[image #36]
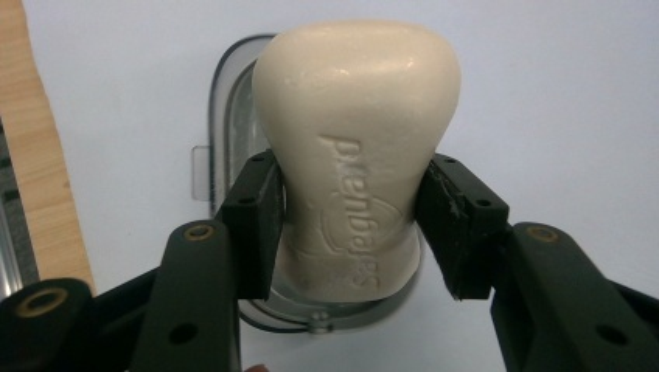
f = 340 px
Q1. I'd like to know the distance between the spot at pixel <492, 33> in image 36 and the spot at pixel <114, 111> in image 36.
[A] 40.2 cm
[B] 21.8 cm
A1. B

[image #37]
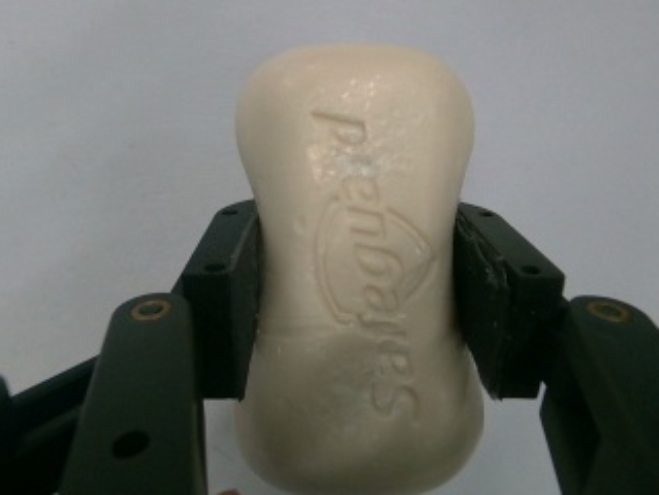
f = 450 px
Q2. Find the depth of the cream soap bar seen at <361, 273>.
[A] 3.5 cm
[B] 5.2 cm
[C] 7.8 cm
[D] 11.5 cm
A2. C

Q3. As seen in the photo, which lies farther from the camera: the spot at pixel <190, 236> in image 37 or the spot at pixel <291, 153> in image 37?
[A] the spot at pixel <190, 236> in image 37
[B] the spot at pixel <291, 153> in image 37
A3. A

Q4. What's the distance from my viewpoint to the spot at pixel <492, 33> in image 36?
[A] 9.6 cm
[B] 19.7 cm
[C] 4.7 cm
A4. B

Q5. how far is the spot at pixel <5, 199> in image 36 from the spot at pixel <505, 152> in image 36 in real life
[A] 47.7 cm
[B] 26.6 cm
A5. B

